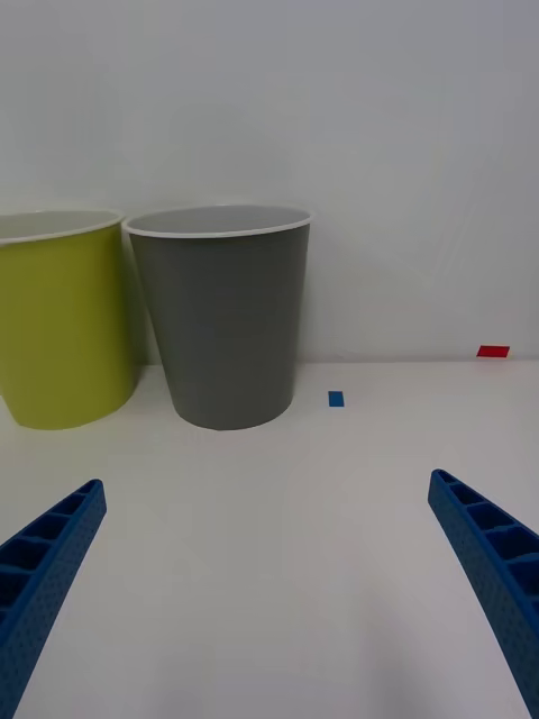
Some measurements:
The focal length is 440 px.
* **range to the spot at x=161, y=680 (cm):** 29
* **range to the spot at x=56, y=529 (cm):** 14
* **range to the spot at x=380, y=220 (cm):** 55
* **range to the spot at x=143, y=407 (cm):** 60
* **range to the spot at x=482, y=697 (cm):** 25
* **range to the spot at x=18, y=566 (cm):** 12
